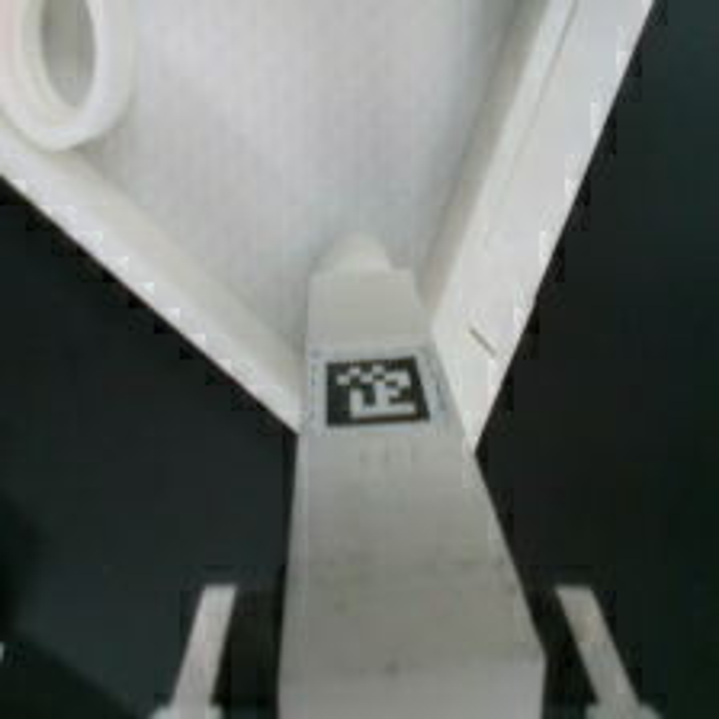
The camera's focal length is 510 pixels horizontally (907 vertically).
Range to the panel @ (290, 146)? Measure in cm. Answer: 17.9 centimetres.
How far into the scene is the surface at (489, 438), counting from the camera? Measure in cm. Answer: 21.0 centimetres.
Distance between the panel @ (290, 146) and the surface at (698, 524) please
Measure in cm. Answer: 20.4 centimetres.
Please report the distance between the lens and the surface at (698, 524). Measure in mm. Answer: 232 millimetres.
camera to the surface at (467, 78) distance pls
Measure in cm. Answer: 18.2 centimetres.
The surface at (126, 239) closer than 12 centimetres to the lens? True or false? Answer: False.
